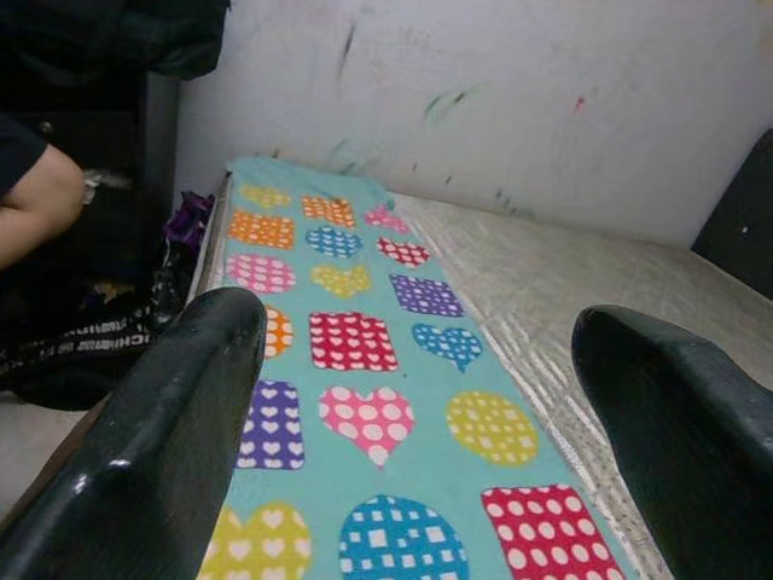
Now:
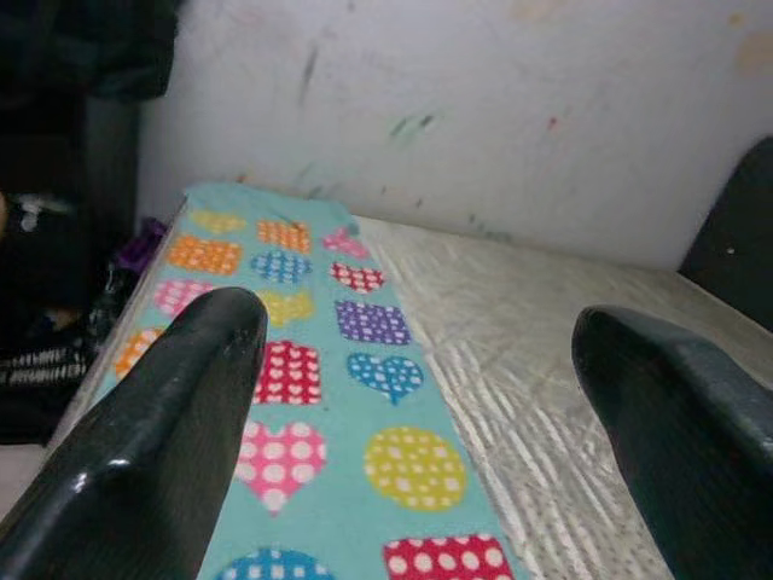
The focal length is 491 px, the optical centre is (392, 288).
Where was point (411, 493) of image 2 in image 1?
[493, 450]
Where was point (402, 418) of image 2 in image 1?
[472, 384]
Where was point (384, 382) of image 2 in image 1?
[449, 351]
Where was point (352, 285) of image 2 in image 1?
[400, 260]
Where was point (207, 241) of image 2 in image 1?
[260, 216]
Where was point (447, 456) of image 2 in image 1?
[517, 417]
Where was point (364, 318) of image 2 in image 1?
[418, 291]
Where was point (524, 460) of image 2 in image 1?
[583, 422]
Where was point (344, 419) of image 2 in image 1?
[422, 385]
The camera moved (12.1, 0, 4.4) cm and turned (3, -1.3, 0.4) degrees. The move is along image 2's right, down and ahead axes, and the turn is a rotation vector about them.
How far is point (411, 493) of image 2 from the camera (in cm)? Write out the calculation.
In image 1: (493, 450)
Lens distortion: small
Corrected for the turn = (493, 450) rotated by (-3, 1.3, -0.4) degrees = (508, 479)
Disparity in x = 508 − 411 = 97 px
Pixels from centre = 508 − 392 = 116 px
Depth = (focal length × move right − pixels from centre × move ahead) ÷ disparity = (491 × 12.1 − 116 × 4.4) ÷ 97 = (5941.1 − 510.4) ÷ 97 = 5430.7 ÷ 97 = 56.0 cm
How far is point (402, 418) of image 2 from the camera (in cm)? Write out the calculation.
In image 1: (472, 384)
Lens distortion: small
Corrected for the turn = (472, 384) rotated by (-3, 1.3, -0.4) degrees = (485, 411)
Disparity in x = 485 − 402 = 83 px
Pixels from centre = 485 − 392 = 93 px
Depth = (focal length × move right − pixels from centre × move ahead) ÷ disparity = (491 × 12.1 − 93 × 4.4) ÷ 83 = (5941.1 − 409.2) ÷ 83 = 5531.9 ÷ 83 = 66.6 cm
